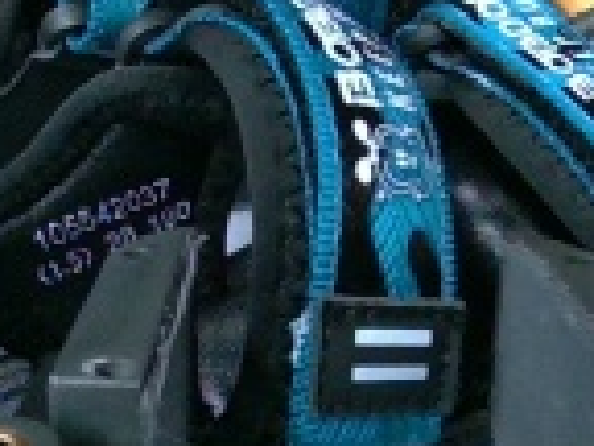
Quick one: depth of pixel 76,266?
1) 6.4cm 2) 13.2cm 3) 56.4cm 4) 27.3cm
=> 2
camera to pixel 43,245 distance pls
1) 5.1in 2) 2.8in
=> 1
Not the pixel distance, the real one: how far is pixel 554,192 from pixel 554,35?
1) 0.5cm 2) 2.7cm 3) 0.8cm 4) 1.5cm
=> 2
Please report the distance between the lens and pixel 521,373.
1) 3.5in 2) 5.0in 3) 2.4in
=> 1
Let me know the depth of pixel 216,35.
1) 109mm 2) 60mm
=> 1
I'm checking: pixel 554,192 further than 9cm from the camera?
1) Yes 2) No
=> 1
